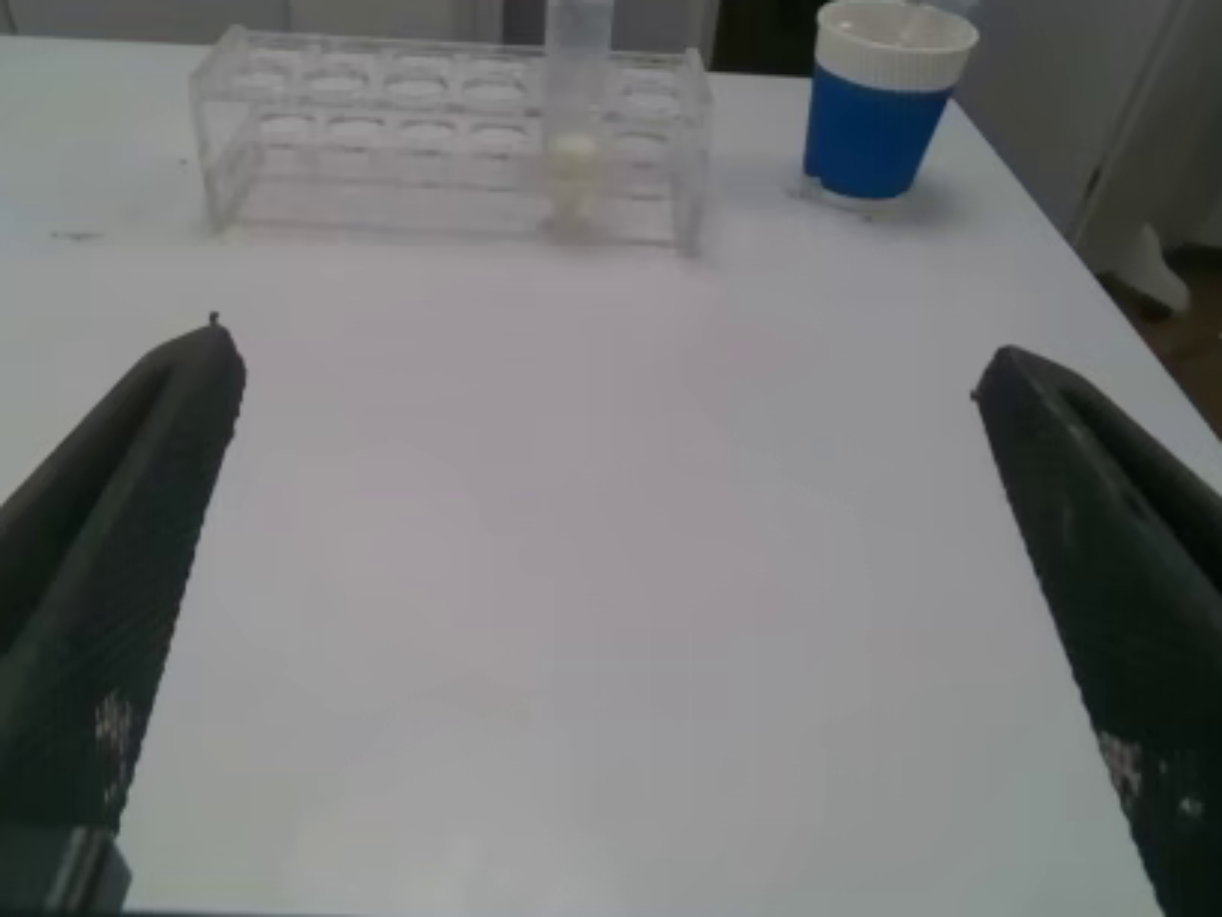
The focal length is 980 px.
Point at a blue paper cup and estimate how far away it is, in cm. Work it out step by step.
Pixel: (891, 43)
Edges: (862, 203), (903, 0)
Span in the image = √((903 − 862)² + (203 − 0)²) = 207 px
True span ≈ 10.5 cm
Distance = focal length × true span ÷ span in the image = 980 × 10.5 ÷ 207 = 49.7 cm
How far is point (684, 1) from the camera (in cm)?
117.7
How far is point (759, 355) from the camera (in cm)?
41.2
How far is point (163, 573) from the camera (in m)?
0.100
